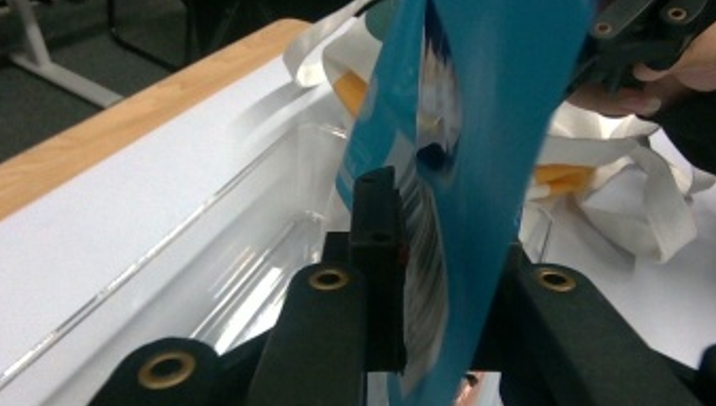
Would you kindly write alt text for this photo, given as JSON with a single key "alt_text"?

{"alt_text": "Close-up from a gripper camera of a shiny blue item between dark jaws, with a clear plastic container on a white table and pale fabric straps behind."}

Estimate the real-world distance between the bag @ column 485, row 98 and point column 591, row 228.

332 millimetres

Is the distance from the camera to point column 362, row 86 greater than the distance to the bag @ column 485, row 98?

yes

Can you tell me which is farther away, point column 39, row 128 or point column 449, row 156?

point column 39, row 128

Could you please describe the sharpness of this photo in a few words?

Slightly soft and grainy

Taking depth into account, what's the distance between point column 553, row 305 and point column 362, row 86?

288 millimetres

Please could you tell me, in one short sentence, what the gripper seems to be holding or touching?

The gripper appears to be holding a shiny blue packet.

